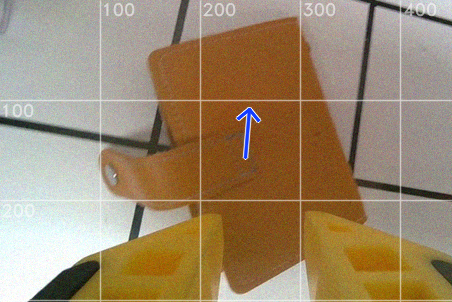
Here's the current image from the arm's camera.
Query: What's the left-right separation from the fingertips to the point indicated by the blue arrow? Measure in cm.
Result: About 0.5 centimetres to the left.
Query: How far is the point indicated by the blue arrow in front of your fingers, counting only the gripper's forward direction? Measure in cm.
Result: Estimated 5.7 centimetres.
